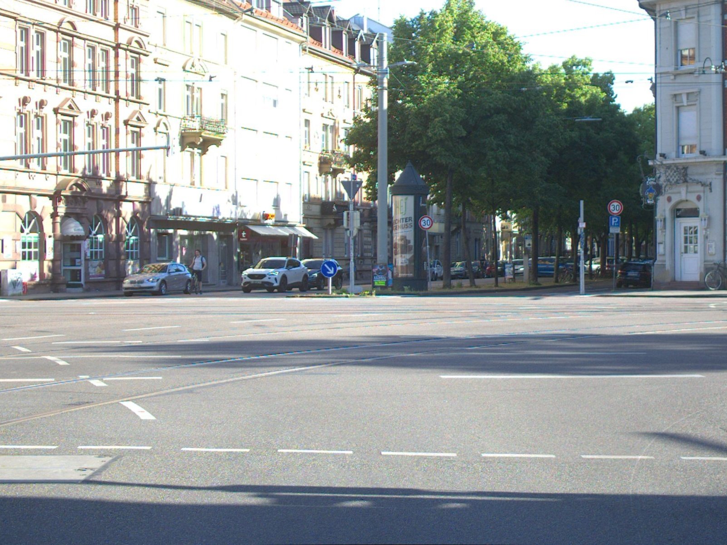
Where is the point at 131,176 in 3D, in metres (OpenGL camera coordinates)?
(-10.94, 4.48, -73.58)

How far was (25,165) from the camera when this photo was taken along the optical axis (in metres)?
63.7

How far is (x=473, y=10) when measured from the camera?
230 feet

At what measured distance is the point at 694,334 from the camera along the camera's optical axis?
24334 mm

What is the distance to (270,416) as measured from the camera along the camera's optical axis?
518 inches

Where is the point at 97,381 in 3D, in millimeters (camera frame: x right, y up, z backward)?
(-2787, -1133, -16345)

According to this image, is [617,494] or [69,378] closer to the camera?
[617,494]

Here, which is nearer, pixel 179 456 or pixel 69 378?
pixel 179 456

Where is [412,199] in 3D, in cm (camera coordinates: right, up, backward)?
(207, 305, -6516)

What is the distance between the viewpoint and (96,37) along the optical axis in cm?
7030

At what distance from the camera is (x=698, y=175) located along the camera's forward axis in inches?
2306

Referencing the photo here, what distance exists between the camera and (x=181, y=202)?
78.5m

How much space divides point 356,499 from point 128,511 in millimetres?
1334

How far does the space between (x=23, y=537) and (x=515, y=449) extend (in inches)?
177

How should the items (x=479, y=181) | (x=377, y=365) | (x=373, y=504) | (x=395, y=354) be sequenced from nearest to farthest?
1. (x=373, y=504)
2. (x=377, y=365)
3. (x=395, y=354)
4. (x=479, y=181)

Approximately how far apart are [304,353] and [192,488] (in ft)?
36.2

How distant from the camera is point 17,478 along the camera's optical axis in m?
9.44

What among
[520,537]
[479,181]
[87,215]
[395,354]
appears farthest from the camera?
[479,181]

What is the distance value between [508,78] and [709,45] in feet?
40.4

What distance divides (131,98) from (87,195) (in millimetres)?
6977

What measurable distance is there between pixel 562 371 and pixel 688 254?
139 feet

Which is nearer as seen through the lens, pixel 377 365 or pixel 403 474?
pixel 403 474

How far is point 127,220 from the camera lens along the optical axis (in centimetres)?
7327
